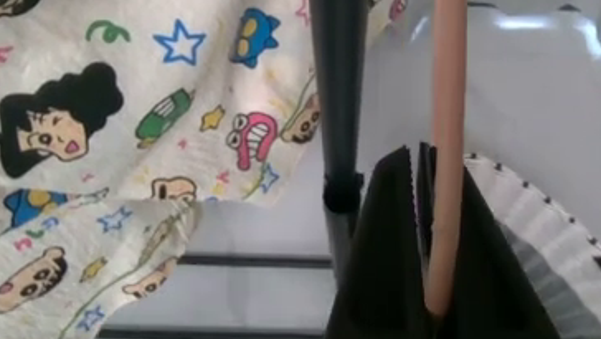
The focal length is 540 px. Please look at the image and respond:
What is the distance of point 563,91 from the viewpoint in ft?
3.68

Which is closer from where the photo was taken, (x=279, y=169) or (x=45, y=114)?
(x=45, y=114)

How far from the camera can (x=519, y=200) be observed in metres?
0.69

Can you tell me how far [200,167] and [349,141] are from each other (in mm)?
171

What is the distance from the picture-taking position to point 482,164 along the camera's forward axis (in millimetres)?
670

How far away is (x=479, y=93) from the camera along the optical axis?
3.719 feet

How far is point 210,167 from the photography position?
1.356 feet

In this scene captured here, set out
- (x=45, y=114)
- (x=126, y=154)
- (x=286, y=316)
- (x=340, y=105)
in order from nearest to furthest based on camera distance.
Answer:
(x=340, y=105)
(x=45, y=114)
(x=126, y=154)
(x=286, y=316)

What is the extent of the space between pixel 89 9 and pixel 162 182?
0.508 ft

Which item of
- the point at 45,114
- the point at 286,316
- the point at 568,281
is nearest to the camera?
the point at 45,114

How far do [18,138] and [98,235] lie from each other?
0.15 meters

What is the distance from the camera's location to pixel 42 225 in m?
0.35

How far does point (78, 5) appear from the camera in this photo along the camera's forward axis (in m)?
0.25

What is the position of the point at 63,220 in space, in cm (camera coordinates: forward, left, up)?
(36.4, 15.0, -3.3)

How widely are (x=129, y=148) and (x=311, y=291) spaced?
0.77m

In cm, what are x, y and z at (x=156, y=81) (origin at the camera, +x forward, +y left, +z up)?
(30.1, 7.6, 4.7)

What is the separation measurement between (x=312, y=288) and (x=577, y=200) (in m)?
0.58

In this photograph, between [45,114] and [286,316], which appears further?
[286,316]

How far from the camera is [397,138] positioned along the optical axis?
1.11 m

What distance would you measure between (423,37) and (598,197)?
51.4cm

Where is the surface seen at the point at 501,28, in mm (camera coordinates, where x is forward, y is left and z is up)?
(1172, -456, 320)

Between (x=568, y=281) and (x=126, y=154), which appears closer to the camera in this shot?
(x=126, y=154)

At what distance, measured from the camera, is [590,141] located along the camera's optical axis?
42.84 inches
